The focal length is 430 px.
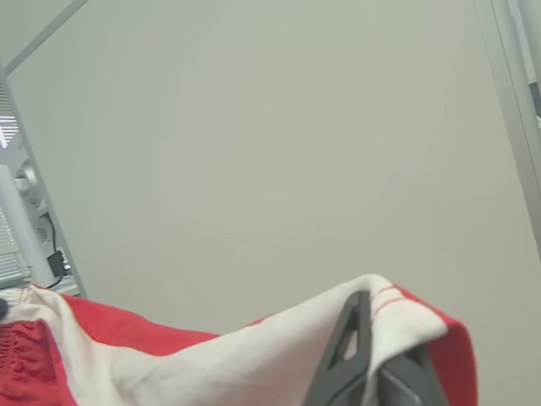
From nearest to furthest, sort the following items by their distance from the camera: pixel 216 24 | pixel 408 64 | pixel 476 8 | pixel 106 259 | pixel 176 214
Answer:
pixel 476 8
pixel 408 64
pixel 216 24
pixel 176 214
pixel 106 259

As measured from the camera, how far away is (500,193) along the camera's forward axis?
513 mm

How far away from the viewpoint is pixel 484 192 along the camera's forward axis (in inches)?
20.71

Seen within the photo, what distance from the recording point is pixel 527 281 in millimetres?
499

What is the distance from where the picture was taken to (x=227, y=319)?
2.760ft

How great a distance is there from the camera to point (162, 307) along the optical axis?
37.49 inches

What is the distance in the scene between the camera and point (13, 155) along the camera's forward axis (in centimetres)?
127.6

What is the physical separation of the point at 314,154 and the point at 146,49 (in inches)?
15.27

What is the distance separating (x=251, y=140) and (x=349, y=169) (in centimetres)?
18.6

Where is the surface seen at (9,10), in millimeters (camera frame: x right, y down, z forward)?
(-522, -385, 1061)

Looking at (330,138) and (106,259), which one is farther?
(106,259)

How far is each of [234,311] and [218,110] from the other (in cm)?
35.9

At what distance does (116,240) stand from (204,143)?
34.1cm

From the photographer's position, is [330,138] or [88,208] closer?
[330,138]

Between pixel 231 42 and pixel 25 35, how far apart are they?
1.706ft

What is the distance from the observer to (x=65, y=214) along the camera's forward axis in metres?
1.11

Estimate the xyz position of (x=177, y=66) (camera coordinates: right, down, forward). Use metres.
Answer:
(-0.152, -0.229, 0.831)

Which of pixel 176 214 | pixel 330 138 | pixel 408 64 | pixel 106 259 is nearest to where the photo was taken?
pixel 408 64

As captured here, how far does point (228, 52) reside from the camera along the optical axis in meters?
0.76

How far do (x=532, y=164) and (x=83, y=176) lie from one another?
0.90 metres

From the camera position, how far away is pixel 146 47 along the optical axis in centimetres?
87.2

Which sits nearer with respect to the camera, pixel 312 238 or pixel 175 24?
pixel 312 238

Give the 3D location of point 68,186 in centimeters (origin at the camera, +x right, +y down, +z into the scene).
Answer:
(-43.9, -2.9, 109.1)
